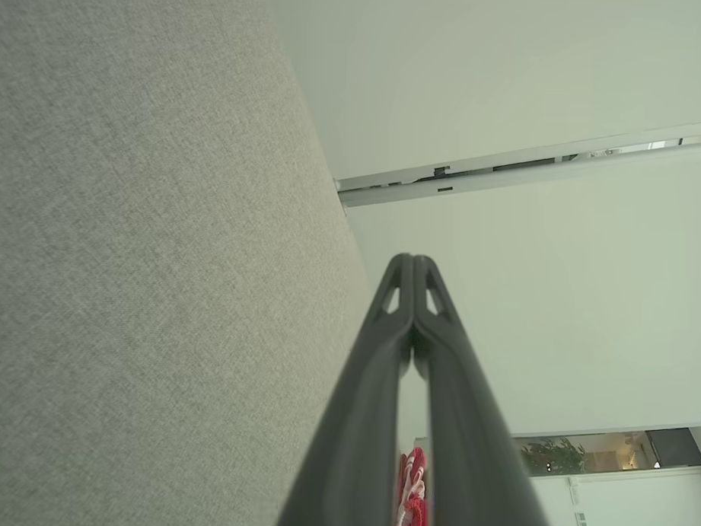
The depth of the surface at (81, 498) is 16.4 centimetres.
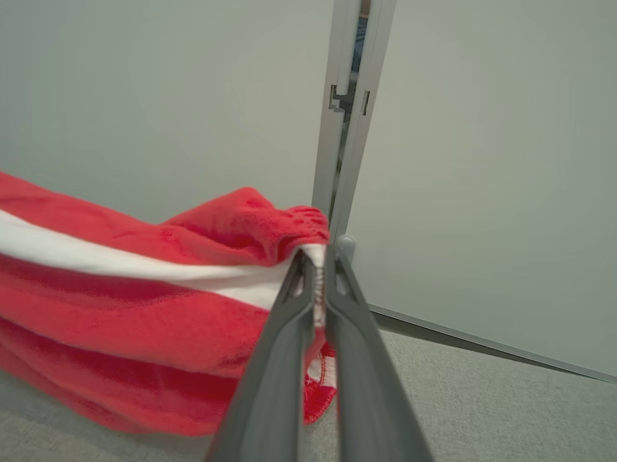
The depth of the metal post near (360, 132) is 51.4 centimetres.
